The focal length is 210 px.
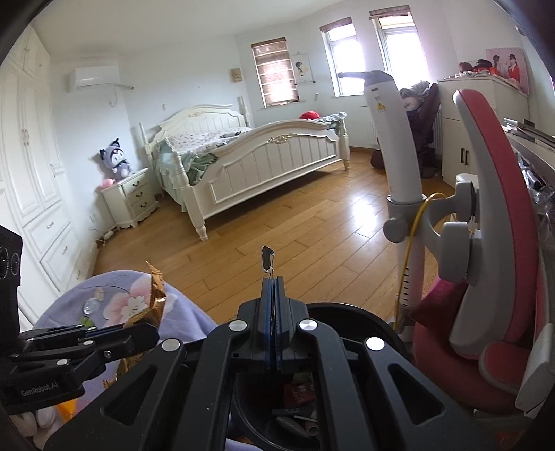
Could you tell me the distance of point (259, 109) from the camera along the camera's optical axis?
11.672 feet

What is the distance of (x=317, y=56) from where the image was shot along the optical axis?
2693mm

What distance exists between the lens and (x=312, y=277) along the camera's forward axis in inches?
41.19

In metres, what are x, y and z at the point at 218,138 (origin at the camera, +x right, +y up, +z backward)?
(-0.784, 1.356, -2.840)

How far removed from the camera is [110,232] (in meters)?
2.135

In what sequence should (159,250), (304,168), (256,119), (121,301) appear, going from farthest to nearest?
1. (256,119)
2. (304,168)
3. (159,250)
4. (121,301)

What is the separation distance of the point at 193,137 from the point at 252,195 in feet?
6.224

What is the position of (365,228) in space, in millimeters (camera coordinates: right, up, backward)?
(614, 21, -1314)

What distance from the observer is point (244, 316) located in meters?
0.089

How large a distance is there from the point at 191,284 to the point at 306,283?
0.662 m

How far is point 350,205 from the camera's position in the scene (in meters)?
1.635

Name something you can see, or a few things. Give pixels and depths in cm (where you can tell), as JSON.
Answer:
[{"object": "red-and-grey chair", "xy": [486, 278]}, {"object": "crumpled gold wrapper", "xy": [156, 298]}, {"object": "thin black-and-yellow packet", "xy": [267, 258], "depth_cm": 14.0}, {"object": "black bin", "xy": [364, 319], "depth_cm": 31.6}, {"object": "white pole stand", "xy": [399, 156], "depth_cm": 33.1}]

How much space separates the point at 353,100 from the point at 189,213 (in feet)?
9.801

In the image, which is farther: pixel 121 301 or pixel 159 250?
pixel 159 250

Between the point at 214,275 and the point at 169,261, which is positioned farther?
the point at 169,261

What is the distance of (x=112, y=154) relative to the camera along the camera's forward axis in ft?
6.791

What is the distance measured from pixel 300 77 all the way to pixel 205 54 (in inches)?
70.40

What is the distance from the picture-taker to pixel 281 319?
86 millimetres
